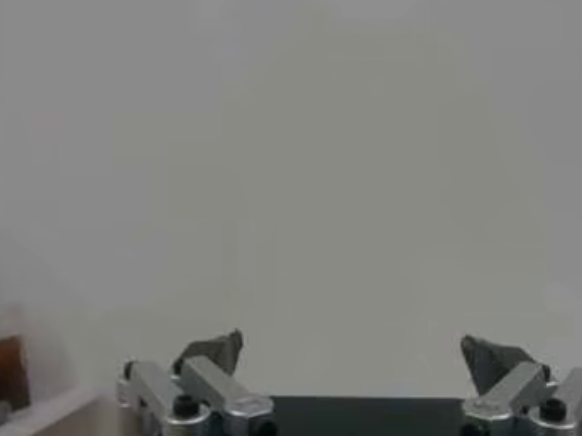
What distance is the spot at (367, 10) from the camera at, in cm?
About 61.5 cm.
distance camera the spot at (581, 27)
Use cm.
About 57.8 cm.
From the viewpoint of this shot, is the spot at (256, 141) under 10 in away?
Nope.
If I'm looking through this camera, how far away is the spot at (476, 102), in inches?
About 23.7 in.
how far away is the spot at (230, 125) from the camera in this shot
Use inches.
About 25.7 in.
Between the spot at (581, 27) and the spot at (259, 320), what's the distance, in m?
About 0.485 m.
